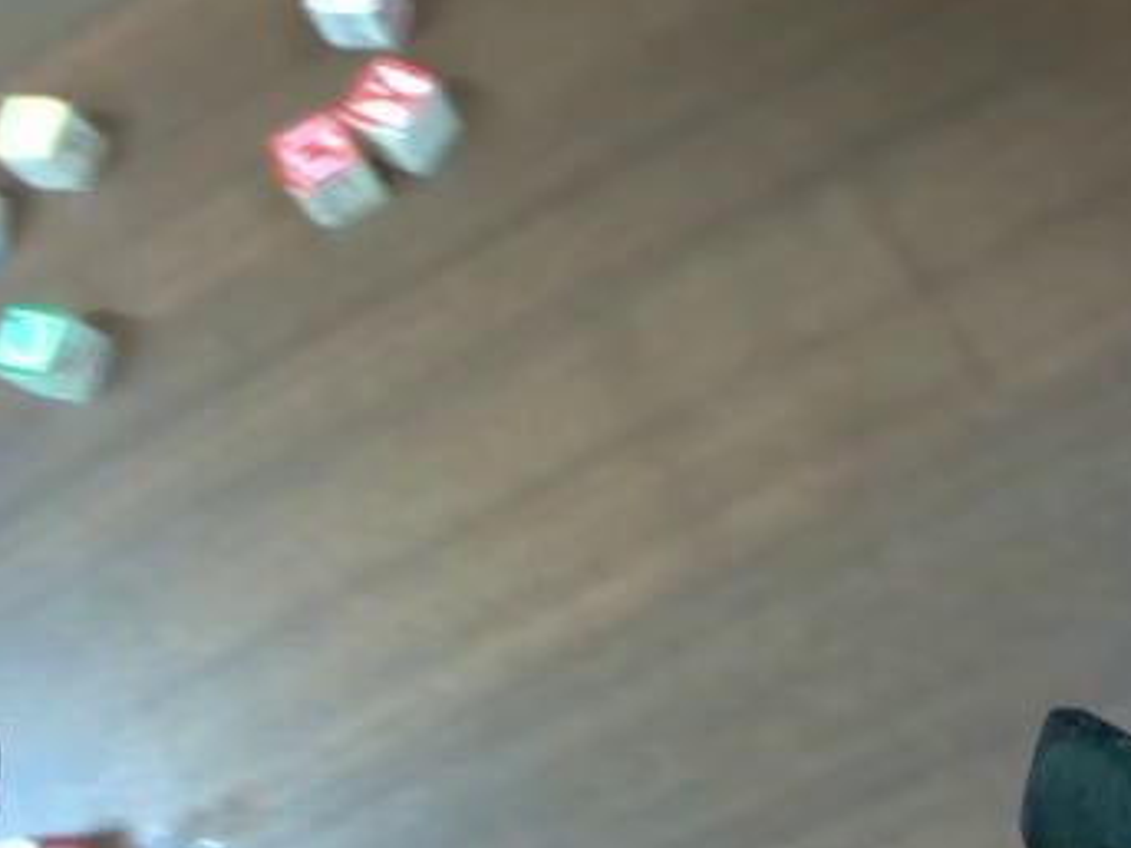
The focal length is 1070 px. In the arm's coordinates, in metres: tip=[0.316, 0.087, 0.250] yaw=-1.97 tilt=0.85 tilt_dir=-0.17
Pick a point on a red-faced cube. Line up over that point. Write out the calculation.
Red-faced cube: at (328, 173)
Where the gripper would land: (720, 798)
Offset right in the picture ≈ -0.135 m
Offset up in the picture ≈ 0.228 m
Picture right, in the arm's axes = (cos(yaw), sin(yaw)) = (cos(-1.97), sin(-1.97)) = (-0.389, -0.921)
Picture up, in the arm's axes = (-sin(yaw), cos(yaw)) = (0.921, -0.389)
Move = offset right × picture right + offset up × picture up = -0.135 × (-0.389, -0.921) + 0.228 × (0.921, -0.389) = (0.263, 0.036) m
Goal = tip + move = (0.316, 0.087) + (0.263, 0.036) = (0.579, 0.123) m
Length of the move = √(0.263² + 0.036²) = 0.265 m
Already lined up (within 0.02 m)? 0.265 ≥ 0.02, so no
